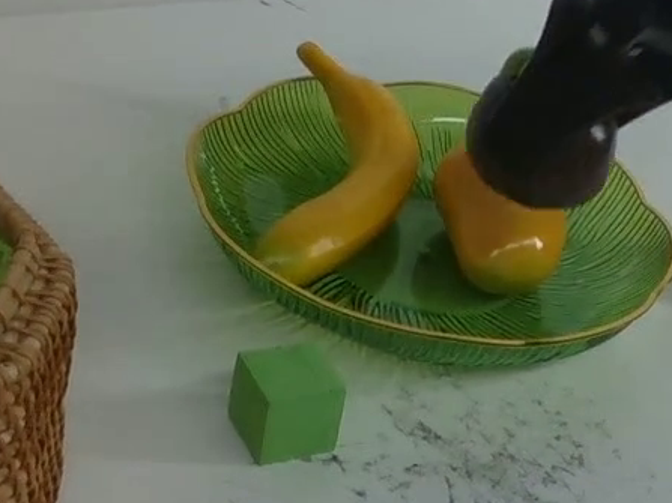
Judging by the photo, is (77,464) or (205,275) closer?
(77,464)

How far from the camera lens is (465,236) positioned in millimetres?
663

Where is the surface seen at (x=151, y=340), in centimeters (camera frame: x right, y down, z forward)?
(-8.1, 4.0, 61.8)

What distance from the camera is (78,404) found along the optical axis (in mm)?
573

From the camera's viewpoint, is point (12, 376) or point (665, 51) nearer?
point (12, 376)

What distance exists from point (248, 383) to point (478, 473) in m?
0.107

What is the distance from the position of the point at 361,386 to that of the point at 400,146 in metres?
0.155

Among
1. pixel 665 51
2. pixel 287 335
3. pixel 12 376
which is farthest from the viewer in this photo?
pixel 287 335

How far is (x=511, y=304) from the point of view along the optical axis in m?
0.685

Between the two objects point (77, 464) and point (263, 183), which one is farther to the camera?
point (263, 183)

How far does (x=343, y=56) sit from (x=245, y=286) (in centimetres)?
28.3

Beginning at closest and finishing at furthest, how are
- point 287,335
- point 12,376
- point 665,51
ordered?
point 12,376 < point 665,51 < point 287,335

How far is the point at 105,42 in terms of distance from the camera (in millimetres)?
855

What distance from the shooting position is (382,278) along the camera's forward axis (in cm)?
68.8

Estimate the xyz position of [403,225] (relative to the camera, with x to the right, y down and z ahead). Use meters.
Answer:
(0.036, -0.014, 0.735)

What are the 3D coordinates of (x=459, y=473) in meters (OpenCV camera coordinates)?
(0.052, 0.095, 0.576)

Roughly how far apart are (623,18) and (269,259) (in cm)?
21.2

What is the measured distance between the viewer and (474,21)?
1010 millimetres

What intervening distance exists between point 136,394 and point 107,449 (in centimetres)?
3.7

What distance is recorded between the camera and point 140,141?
2.514 ft

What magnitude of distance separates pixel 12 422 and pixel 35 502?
0.056 metres

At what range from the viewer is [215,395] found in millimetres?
593

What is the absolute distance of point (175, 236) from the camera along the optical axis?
0.692 m
